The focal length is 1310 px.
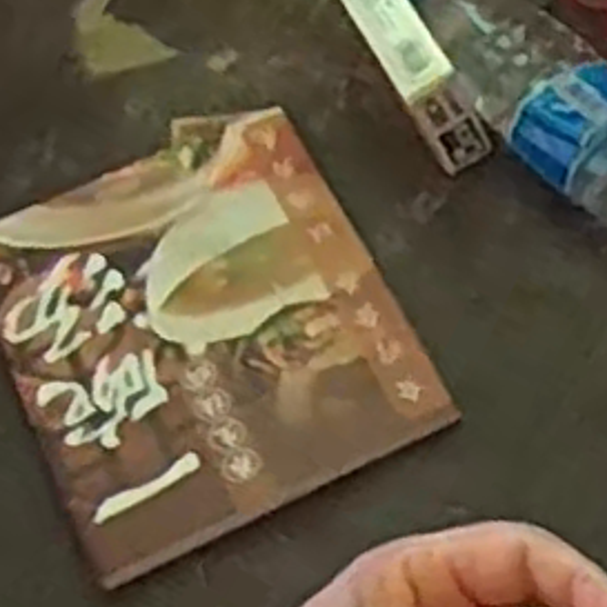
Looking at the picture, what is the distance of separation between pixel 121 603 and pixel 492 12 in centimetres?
37.7

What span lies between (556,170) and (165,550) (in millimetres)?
272

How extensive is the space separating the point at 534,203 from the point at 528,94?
2.29 inches

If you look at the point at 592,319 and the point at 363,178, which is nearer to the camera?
the point at 592,319

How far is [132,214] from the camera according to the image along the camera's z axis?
2.308ft

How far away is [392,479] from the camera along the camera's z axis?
24.69 inches

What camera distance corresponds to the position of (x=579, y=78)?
669 mm

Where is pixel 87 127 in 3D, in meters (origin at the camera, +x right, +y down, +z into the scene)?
(-0.125, -0.102, 0.777)

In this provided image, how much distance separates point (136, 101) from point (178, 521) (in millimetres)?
280

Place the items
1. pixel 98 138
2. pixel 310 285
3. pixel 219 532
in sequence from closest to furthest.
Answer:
pixel 219 532 < pixel 310 285 < pixel 98 138

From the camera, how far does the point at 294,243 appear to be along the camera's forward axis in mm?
694

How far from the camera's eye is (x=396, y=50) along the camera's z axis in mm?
665

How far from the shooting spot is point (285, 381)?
25.37 inches

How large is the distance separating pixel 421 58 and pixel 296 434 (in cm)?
19.6

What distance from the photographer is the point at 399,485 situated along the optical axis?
0.626m

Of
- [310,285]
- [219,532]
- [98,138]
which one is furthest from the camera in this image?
[98,138]

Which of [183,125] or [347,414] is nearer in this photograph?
[347,414]

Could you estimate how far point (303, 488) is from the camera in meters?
0.623

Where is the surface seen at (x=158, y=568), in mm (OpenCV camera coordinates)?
(-67, 123, 612)

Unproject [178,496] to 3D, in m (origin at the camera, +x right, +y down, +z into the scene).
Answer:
(-0.058, 0.091, 0.621)

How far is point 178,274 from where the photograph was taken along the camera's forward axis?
0.687m

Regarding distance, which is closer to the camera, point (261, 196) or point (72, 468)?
point (72, 468)

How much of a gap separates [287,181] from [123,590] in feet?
0.773
